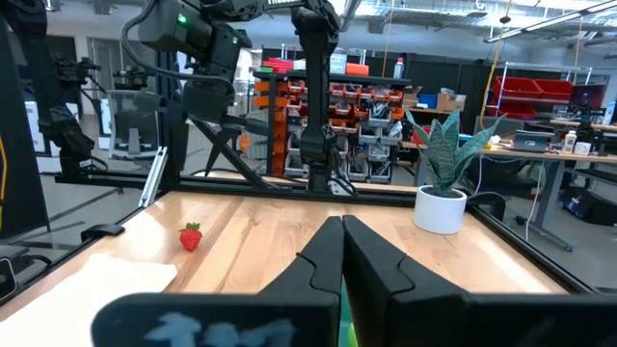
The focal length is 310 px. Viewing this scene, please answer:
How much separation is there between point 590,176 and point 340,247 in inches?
164.61

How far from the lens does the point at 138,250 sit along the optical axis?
47.9cm

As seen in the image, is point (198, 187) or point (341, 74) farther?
point (341, 74)

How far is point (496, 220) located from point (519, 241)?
0.096 meters

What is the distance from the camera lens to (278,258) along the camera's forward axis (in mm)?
487

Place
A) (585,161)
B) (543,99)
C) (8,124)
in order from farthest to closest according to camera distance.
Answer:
(543,99) > (585,161) > (8,124)

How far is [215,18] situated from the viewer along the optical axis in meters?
0.419

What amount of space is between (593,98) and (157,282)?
196.37 inches

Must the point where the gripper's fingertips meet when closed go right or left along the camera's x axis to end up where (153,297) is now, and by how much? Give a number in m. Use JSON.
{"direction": "left", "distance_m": 0.028}

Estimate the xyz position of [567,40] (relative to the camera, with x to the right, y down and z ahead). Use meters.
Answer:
(3.685, -1.927, 4.421)

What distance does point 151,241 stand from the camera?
1.667ft

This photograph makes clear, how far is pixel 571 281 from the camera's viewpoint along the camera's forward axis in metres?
0.449

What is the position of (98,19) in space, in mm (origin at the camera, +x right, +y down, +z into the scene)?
(-2931, -2150, 4257)

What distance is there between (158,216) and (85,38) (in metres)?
5.056

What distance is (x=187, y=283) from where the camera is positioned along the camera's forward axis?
16.14 inches

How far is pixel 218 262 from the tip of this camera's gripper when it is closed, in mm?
400

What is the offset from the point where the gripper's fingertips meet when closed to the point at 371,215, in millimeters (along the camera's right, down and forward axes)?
(123, 70, 575)

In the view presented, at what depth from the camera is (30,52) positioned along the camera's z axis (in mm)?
657

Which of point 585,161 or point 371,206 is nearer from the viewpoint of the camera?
point 371,206

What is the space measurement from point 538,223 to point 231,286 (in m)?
3.305

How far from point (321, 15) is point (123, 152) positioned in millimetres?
3176

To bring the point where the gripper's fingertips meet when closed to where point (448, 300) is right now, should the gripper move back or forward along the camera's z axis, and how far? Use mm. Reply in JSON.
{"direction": "back", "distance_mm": 71}

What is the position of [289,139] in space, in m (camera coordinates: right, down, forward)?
(-0.175, -0.301, 2.618)

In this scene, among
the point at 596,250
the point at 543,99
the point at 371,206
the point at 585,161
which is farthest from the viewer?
the point at 543,99

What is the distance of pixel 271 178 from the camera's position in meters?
0.846

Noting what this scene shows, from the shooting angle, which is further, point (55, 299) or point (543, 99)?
point (543, 99)

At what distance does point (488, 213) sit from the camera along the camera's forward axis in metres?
0.700
